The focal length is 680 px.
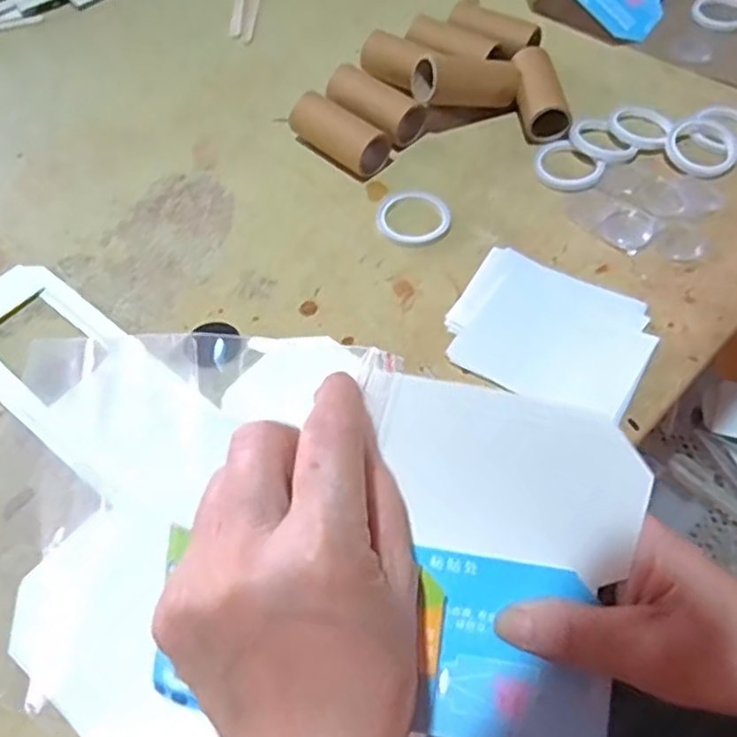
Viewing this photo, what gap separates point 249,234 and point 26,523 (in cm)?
22.1

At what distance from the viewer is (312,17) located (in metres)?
0.60

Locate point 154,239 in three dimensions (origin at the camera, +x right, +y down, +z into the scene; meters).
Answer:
(-0.143, -0.086, 0.451)

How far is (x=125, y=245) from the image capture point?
0.45 meters

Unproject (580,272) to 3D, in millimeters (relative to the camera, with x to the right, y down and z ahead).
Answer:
(133, -60, 424)

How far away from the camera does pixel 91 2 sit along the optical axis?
2.024 ft

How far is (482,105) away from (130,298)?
287 millimetres

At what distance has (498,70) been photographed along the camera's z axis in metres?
0.50

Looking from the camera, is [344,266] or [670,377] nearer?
[670,377]

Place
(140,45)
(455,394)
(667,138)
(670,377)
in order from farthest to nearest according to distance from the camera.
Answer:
(140,45) → (667,138) → (670,377) → (455,394)

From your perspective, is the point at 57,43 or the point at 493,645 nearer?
the point at 493,645

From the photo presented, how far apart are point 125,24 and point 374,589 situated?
1.907ft

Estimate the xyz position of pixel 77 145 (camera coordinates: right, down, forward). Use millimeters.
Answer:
(-215, -165, 501)

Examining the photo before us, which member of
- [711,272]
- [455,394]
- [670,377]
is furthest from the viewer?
[711,272]

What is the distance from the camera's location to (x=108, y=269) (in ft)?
1.43

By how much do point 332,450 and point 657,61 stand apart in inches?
19.05

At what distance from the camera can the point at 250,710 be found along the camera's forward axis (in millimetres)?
203

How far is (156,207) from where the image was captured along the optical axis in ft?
1.53

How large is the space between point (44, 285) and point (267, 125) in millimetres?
205

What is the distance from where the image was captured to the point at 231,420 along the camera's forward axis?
1.211 feet

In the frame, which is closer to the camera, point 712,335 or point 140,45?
point 712,335

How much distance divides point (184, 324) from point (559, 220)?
252 millimetres

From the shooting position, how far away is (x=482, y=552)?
26.8cm
